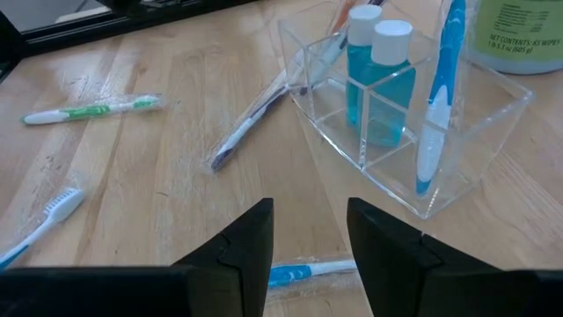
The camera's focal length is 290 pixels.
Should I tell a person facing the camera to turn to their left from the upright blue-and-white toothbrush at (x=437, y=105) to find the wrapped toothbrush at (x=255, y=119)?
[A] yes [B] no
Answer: [B]
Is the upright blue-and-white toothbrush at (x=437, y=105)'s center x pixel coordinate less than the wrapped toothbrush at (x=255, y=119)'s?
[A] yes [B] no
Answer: [B]
